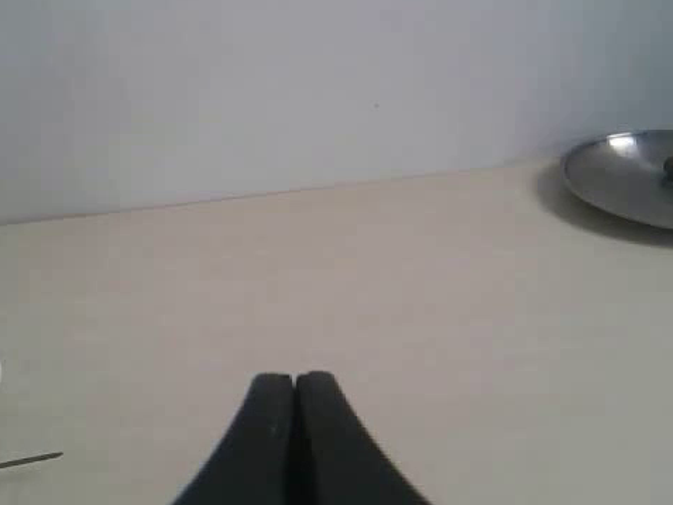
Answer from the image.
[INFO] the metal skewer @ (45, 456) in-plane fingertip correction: left by 14 cm and down by 19 cm
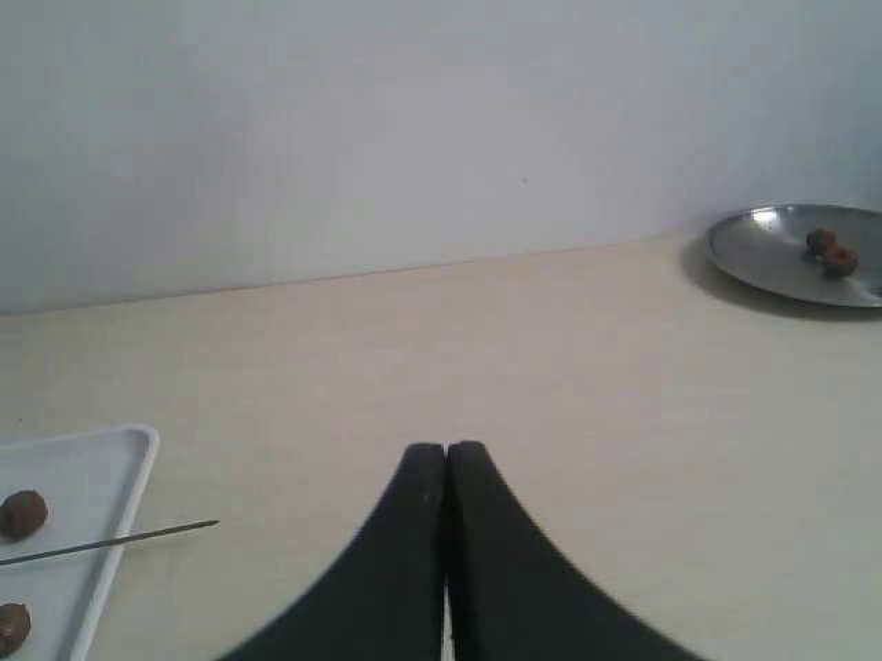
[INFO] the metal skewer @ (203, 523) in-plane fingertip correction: left by 14 cm and down by 19 cm
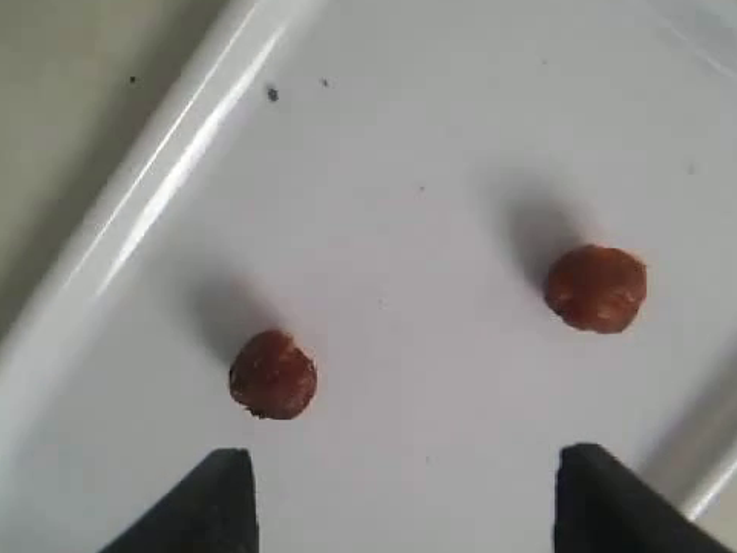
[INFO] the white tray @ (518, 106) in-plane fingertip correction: right by 3 cm and up by 5 cm
